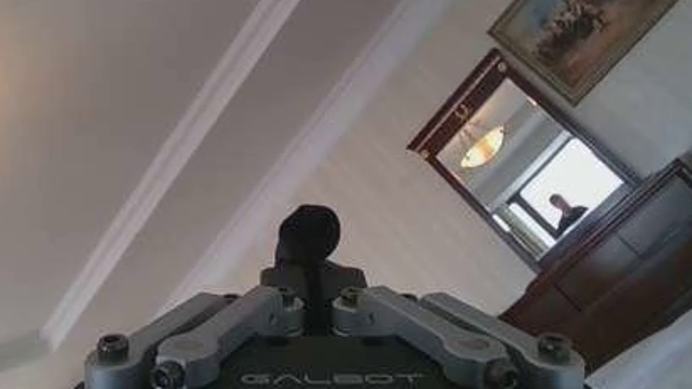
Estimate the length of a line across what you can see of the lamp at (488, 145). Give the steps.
Physical size ≈ 30.1 cm
Opposite edges: (462, 168), (505, 132)
Apparent size = √((505 − 462)² + (168 − 132)²) = 56 px
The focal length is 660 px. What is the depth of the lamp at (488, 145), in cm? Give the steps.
Depth = focal length × physical size / apparent size = 660 × 30.1 / 56 = 354.8 cm
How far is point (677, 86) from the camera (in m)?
3.090
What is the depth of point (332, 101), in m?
4.127
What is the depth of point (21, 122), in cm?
269.6
